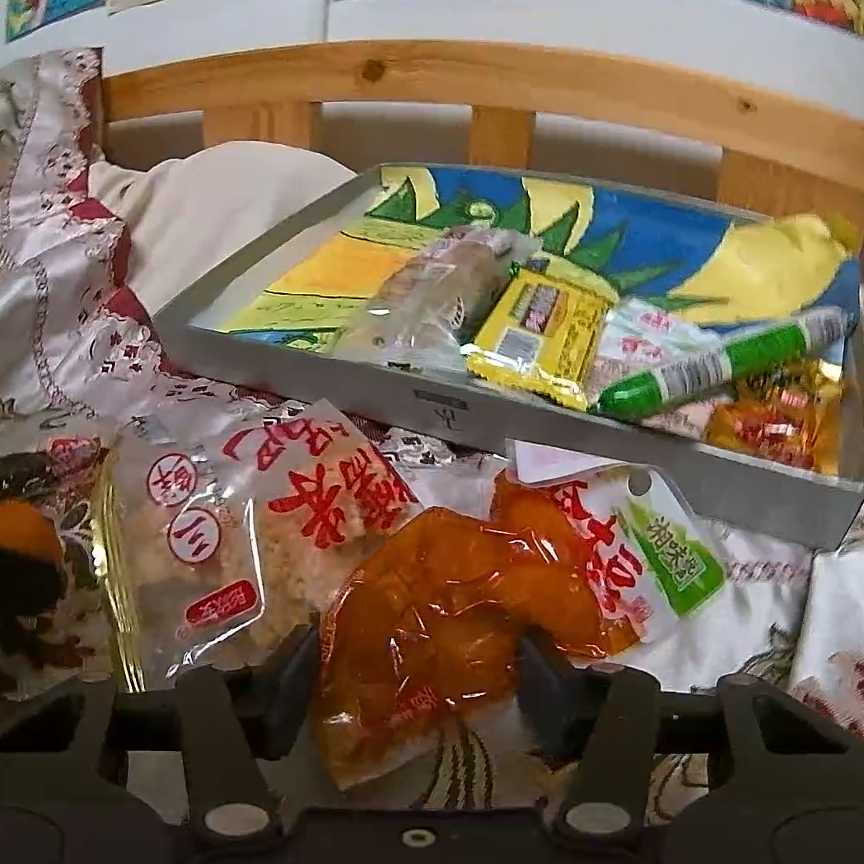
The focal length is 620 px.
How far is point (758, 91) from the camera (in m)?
0.31
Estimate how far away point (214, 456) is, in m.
0.17
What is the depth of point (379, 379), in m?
0.25
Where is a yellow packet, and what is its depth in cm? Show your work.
Position in the image: (537, 340)
Opposite edges: (487, 318), (593, 353)
Size in pixels = √((593 − 487)² + (353 − 318)²) = 112 px
Real size ≈ 4.9 cm
Depth = focal length × real size / size in pixels = 620 × 4.9 / 112 = 27.1 cm
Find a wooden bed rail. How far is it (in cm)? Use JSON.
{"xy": [789, 154], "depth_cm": 32.5}
